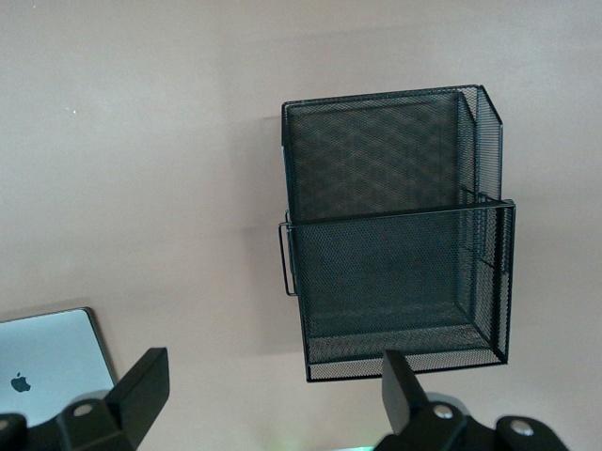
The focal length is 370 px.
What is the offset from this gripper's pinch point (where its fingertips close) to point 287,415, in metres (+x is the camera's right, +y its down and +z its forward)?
(-0.017, 0.271, 0.470)

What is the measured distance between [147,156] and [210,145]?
0.308ft

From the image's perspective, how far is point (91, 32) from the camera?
0.485 metres

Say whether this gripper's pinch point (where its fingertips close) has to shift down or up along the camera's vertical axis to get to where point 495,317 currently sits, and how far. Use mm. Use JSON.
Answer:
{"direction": "down", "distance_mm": 52}

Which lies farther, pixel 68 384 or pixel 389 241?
pixel 68 384

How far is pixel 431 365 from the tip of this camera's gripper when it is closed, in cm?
34.8

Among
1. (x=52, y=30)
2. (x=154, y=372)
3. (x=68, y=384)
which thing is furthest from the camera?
(x=68, y=384)

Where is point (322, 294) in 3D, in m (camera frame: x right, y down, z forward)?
(0.030, 0.106, 0.572)

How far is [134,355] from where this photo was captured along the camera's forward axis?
605mm

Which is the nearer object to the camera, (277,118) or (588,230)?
(277,118)

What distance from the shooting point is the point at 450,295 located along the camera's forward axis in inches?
22.50

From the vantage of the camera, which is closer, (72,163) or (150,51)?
(150,51)

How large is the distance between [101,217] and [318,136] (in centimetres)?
34.8

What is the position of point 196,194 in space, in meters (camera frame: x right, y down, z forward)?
(-0.159, -0.049, 0.538)

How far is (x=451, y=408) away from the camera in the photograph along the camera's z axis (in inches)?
4.14

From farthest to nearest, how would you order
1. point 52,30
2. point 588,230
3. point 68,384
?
1. point 68,384
2. point 588,230
3. point 52,30

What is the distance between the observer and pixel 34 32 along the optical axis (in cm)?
48.6

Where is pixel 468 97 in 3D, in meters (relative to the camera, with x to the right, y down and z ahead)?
(0.215, -0.169, 0.468)

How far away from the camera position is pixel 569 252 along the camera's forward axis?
56.0 cm

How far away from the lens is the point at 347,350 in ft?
1.577

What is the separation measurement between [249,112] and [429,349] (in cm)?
40.1

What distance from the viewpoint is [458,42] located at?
0.489 m

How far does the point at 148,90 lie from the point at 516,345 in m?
0.697

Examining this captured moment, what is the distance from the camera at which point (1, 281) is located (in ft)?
1.876

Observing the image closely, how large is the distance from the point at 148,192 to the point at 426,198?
0.412 metres

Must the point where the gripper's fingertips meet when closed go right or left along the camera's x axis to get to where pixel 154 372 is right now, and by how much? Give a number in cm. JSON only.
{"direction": "left", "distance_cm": 4.5}

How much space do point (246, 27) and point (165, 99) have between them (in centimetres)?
14.9
